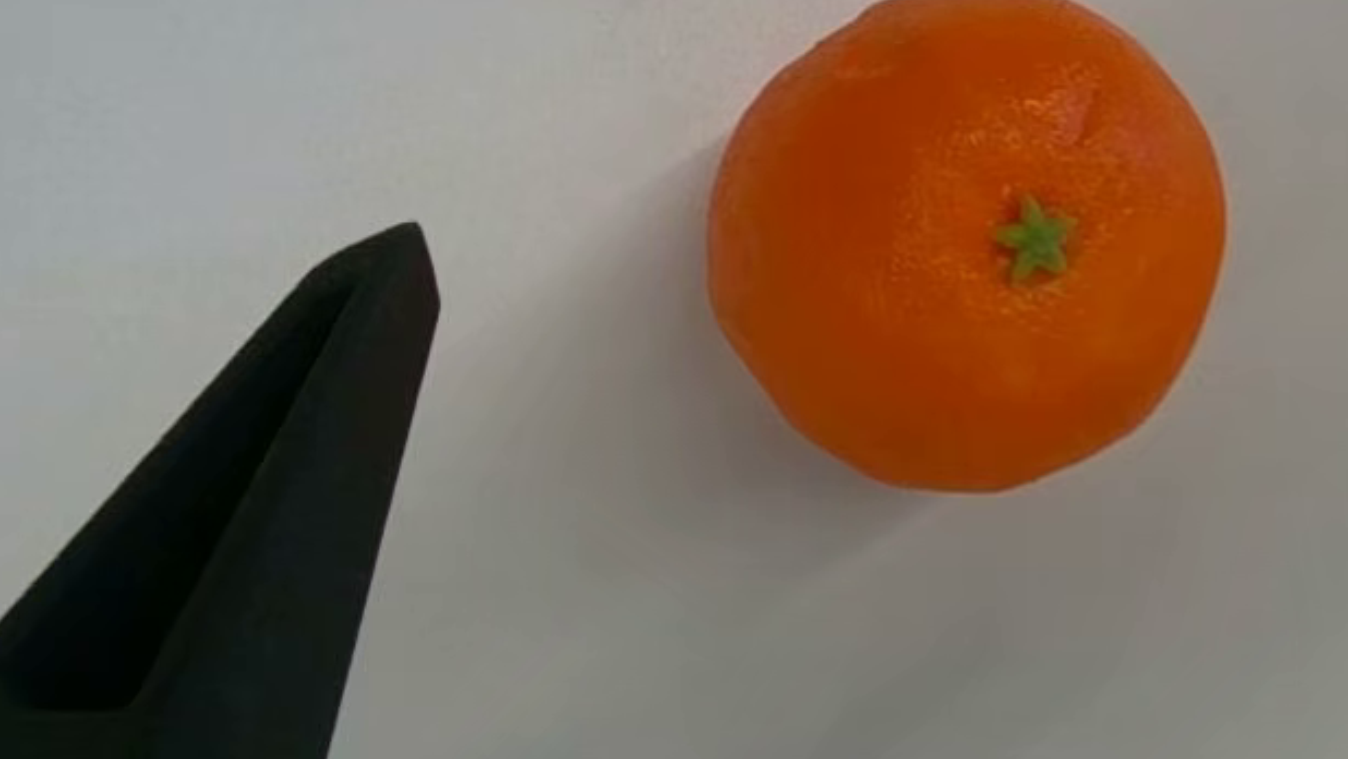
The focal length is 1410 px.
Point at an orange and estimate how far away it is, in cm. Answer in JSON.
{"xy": [969, 238], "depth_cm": 18.3}
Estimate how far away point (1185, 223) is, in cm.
19.5
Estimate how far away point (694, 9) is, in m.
0.246
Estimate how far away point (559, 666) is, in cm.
24.7
